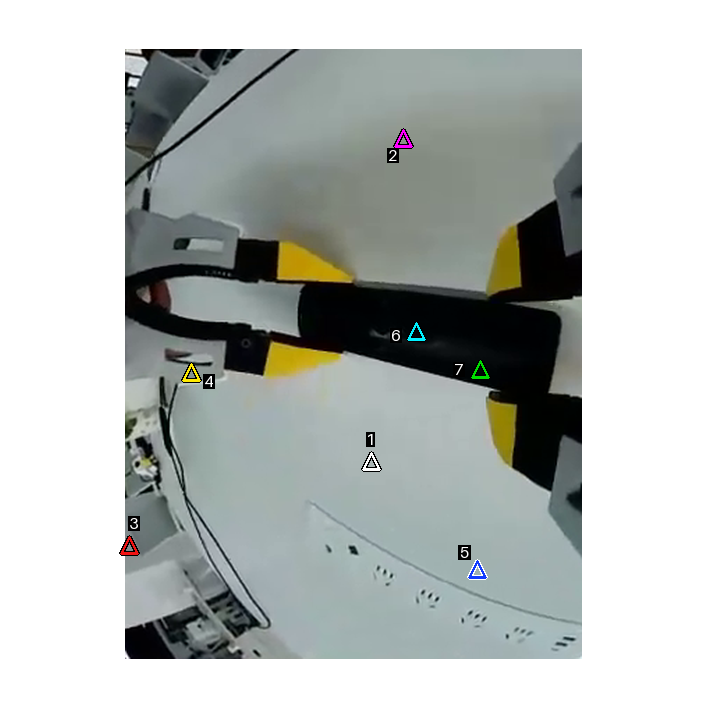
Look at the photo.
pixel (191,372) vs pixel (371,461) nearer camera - pixel (191,372)
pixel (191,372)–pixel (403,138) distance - 0.182m
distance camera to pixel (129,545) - 1.592m
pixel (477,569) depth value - 0.146m
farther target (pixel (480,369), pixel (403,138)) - pixel (403,138)
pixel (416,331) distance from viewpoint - 0.134m
